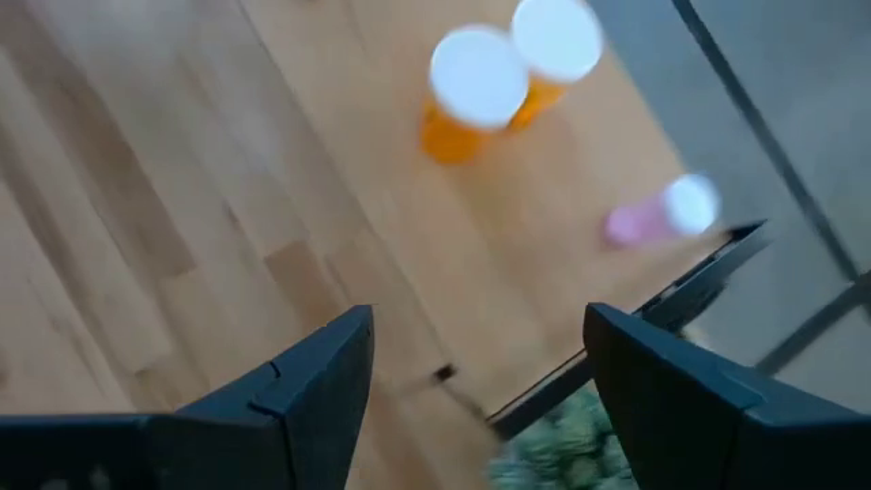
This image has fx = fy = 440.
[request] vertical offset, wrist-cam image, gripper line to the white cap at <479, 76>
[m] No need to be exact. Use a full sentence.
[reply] Looking through the wrist camera, the vertical separation between the gripper's forward line and the white cap at <479, 76> is 0.06 meters up.
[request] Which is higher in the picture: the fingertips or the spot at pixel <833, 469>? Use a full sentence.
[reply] In the picture, the fingertips appear higher than the spot at pixel <833, 469>.
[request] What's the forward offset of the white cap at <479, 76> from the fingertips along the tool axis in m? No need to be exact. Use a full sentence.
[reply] Looking down the gripper's axis, the fingertips are behind the white cap at <479, 76> by 0.11 meters.
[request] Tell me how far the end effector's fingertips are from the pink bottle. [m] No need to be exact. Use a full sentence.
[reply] Distance from the claw tips to the pink bottle is estimated at 0.16 meters.
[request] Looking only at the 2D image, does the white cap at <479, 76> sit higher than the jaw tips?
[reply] Yes.
